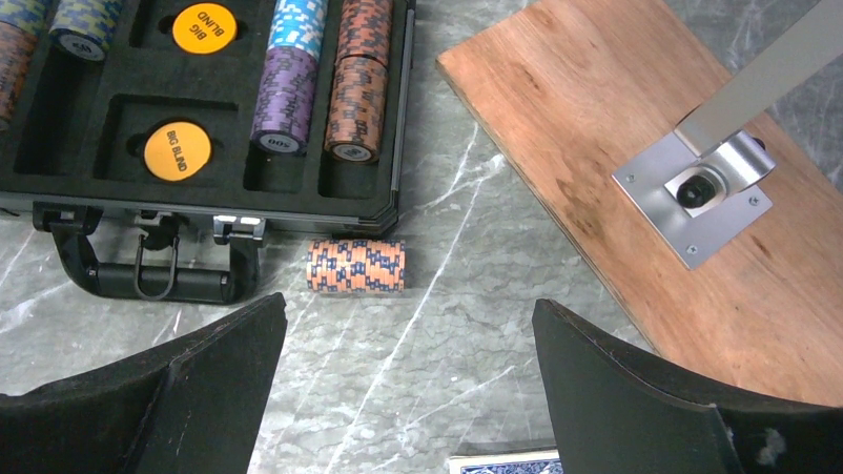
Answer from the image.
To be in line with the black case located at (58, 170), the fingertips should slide 0.26 metres to the left.
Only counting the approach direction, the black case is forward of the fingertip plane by 0.18 metres.
